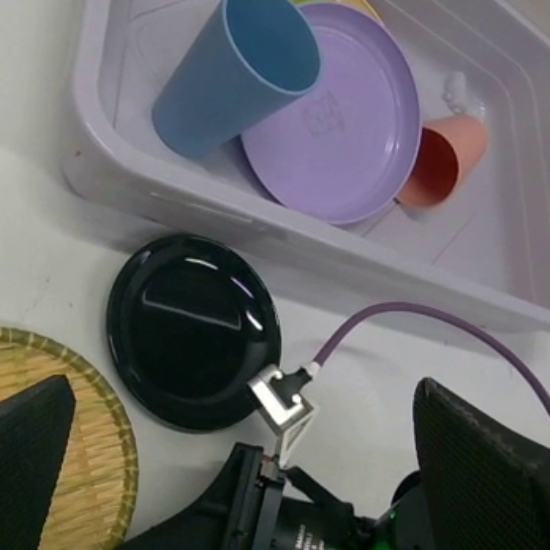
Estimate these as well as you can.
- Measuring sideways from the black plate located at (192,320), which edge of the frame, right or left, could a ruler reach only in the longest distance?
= right
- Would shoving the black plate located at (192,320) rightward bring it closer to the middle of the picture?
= yes
